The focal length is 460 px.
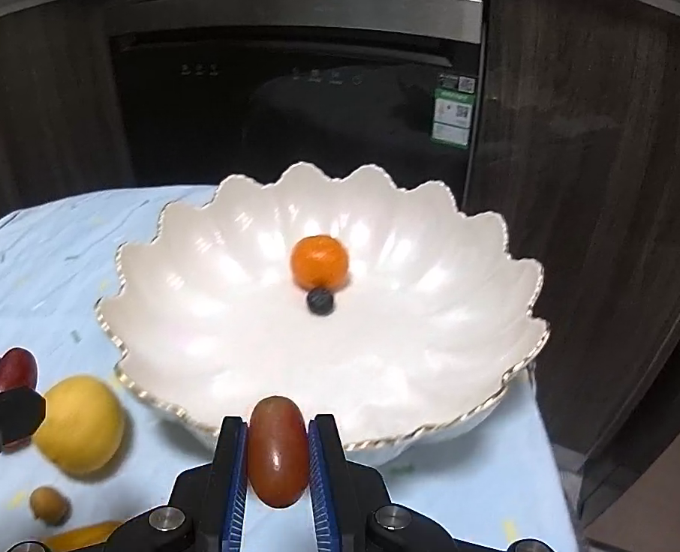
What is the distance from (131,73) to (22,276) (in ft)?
1.45

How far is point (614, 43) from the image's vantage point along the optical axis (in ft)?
1.20

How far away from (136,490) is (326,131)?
1.592 ft

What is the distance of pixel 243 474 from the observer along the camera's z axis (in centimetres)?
9.7

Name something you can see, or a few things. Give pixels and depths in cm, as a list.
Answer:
- scalloped white bowl (194,272): 34.9 cm
- small orange (320,262): 34.6 cm

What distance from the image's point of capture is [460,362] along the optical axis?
0.968 ft

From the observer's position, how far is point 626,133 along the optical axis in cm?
41.0

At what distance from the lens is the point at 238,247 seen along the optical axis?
377 millimetres

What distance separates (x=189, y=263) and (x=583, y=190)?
0.42m

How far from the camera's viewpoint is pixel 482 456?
0.819 ft

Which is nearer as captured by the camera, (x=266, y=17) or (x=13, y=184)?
(x=266, y=17)

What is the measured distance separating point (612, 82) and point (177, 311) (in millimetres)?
469

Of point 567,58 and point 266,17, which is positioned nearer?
point 567,58

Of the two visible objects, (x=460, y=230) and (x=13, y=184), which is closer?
(x=460, y=230)

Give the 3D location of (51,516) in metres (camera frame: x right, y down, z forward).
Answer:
(-0.156, 0.133, 0.193)

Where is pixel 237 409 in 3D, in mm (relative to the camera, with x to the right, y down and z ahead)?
(-61, 80, 266)

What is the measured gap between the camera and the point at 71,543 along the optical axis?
166mm

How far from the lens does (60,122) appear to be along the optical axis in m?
0.65
